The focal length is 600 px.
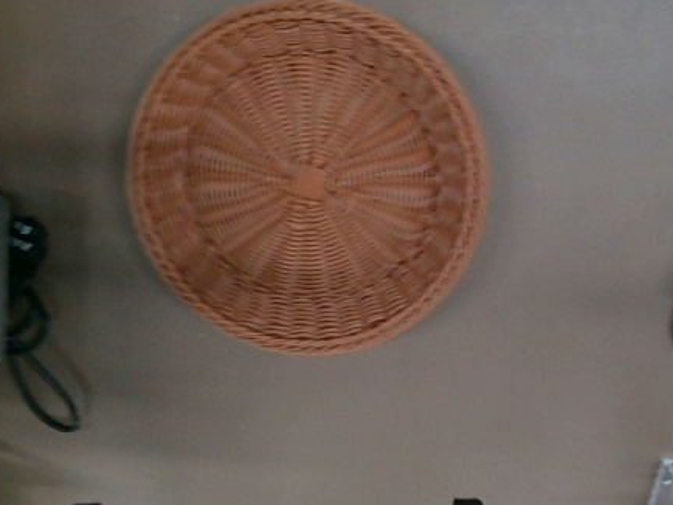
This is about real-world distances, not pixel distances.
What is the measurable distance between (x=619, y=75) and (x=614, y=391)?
1.014 feet

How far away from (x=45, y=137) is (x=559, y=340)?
516 mm

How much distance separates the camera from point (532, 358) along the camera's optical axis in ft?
1.93

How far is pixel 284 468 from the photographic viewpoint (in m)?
0.65

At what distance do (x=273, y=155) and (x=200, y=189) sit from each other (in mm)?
73

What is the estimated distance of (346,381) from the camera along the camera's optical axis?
610 mm

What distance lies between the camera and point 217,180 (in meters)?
0.54

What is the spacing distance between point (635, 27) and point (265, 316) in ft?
1.32

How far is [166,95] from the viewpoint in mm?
485

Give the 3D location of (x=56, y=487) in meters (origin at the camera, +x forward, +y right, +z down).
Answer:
(0.672, -0.312, 0.263)

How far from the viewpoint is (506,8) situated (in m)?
0.49

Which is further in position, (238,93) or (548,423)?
(548,423)

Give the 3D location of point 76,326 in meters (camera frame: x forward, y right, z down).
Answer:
(0.609, -0.259, 0.074)

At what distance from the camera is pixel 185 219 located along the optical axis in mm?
542

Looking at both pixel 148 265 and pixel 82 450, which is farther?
pixel 82 450

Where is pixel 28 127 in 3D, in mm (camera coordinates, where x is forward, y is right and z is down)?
(552, -273, -110)

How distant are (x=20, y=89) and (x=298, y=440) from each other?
0.43m

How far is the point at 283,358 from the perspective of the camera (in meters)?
0.61

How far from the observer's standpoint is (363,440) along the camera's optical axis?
630mm

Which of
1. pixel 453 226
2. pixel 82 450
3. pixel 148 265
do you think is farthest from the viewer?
pixel 82 450

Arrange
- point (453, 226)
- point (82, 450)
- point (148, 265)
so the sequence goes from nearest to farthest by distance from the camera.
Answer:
point (453, 226) → point (148, 265) → point (82, 450)

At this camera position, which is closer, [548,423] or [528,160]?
[528,160]

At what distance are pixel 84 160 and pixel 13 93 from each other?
0.08 meters
